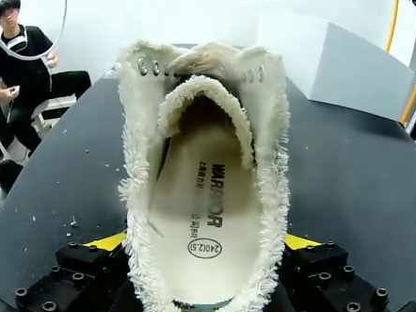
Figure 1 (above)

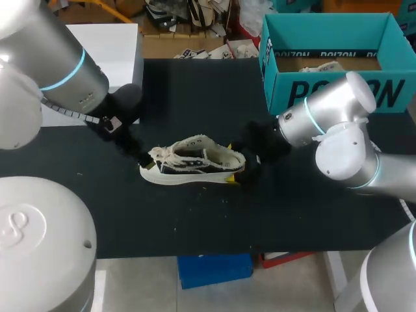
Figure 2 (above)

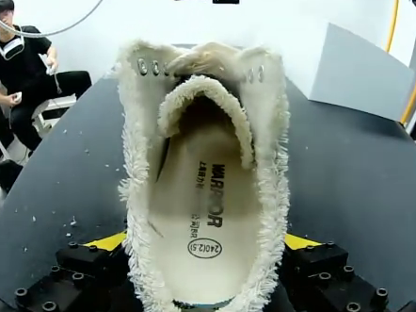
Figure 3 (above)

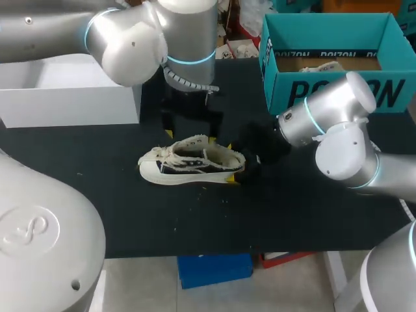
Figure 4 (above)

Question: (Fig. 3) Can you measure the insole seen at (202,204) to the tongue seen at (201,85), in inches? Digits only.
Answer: 2.6

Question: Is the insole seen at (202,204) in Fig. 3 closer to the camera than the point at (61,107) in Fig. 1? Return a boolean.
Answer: true

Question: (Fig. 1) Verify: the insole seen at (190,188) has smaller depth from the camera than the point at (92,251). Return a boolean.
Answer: false

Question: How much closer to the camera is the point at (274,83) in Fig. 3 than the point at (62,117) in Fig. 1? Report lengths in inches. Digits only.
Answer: 5.5

